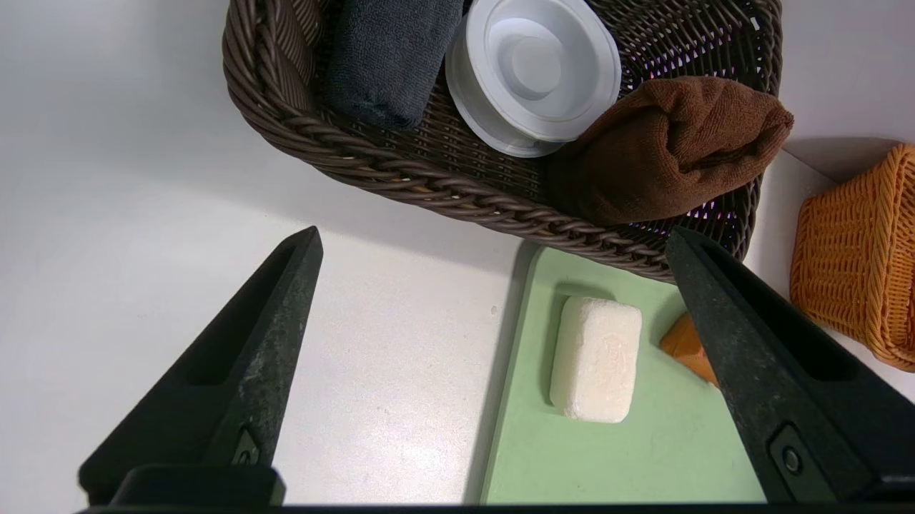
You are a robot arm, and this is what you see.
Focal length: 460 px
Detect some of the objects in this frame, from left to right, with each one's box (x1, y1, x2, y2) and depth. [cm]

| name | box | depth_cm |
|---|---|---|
| dark brown wicker basket | [223, 0, 781, 281] | 16.9 |
| dark gray cloth | [325, 0, 463, 131] | 22.4 |
| white round container | [445, 18, 562, 158] | 27.1 |
| white round container | [459, 0, 622, 142] | 28.9 |
| green cutting board | [482, 249, 765, 504] | 38.7 |
| brown cloth | [548, 77, 793, 226] | 22.3 |
| white soap bar | [550, 298, 641, 423] | 31.5 |
| orange block | [661, 314, 720, 388] | 36.3 |
| orange wicker basket | [791, 145, 915, 372] | 40.6 |

